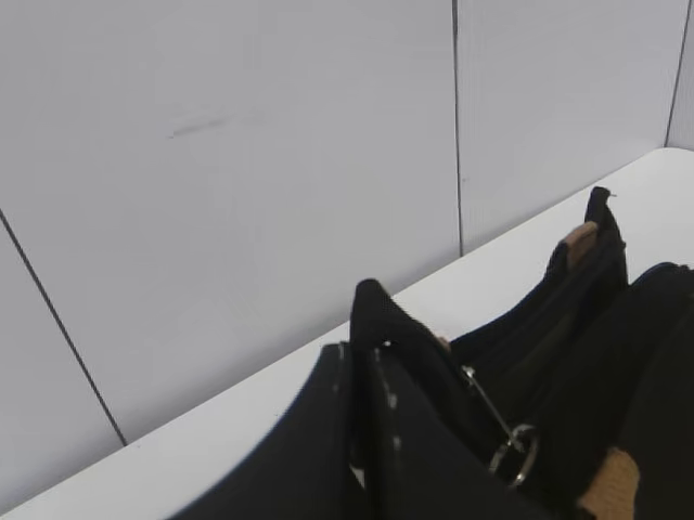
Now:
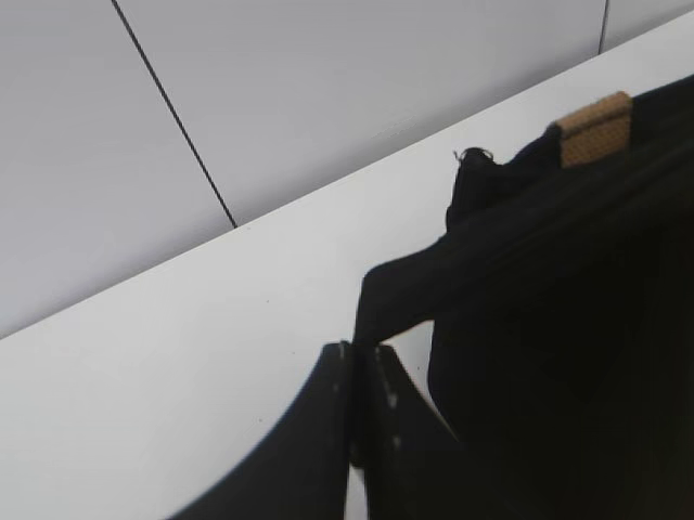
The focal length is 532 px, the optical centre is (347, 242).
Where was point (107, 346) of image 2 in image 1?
out of view
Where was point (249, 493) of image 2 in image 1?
on the gripper
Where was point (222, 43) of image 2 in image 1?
[122, 271]
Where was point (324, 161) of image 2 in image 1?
[221, 368]
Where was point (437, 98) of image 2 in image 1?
[326, 302]
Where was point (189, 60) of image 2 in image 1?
[88, 287]
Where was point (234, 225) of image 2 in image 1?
[124, 443]
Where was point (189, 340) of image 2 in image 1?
out of view
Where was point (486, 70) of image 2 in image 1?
[367, 277]
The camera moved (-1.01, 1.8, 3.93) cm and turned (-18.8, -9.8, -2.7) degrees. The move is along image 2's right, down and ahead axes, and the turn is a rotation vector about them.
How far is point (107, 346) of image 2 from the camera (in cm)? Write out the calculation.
In image 1: out of view, so can't triangulate
Depth by eye ≈ 39.0 cm
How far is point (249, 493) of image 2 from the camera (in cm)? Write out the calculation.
In image 1: it moves with the camera, so can't triangulate
Depth by eye ≈ 6.6 cm
